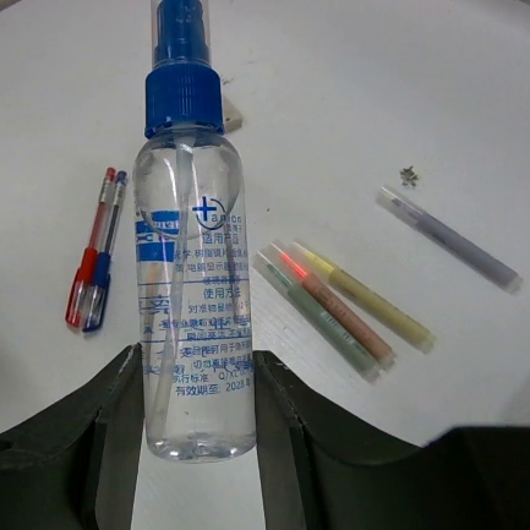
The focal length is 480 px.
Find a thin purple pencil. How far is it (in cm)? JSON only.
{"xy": [447, 239], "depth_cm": 35.1}
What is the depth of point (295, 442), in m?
0.08
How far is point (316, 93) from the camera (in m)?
0.44
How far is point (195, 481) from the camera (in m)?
0.29
